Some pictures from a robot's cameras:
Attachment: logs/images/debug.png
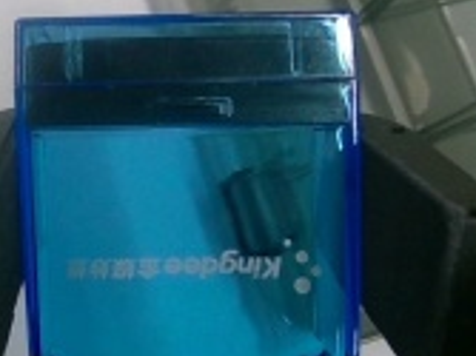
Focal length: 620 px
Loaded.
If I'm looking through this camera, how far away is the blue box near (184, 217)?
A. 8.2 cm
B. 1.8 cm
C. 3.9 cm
A.

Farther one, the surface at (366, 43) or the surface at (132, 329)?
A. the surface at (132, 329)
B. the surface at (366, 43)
B.

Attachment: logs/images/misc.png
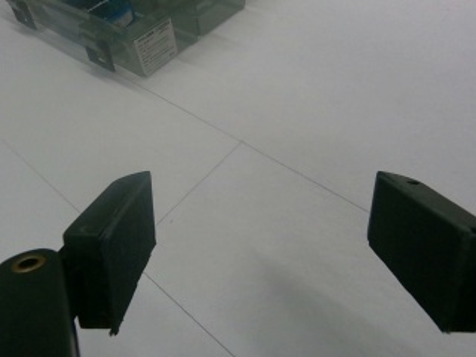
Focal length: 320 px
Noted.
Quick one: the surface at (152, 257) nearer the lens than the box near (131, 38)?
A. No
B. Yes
B.

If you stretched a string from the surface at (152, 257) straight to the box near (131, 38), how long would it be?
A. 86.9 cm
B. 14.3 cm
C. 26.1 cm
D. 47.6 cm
B.

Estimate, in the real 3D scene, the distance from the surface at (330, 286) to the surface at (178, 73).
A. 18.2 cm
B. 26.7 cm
A.

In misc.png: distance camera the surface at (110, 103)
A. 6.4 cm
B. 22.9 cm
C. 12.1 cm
B.

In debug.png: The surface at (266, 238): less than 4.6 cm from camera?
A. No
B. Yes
A.

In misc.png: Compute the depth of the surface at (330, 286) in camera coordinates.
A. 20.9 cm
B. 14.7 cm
B.

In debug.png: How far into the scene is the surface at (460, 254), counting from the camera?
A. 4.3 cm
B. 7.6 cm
B.

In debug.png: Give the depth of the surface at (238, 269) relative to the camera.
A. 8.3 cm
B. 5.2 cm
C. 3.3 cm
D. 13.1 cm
A.

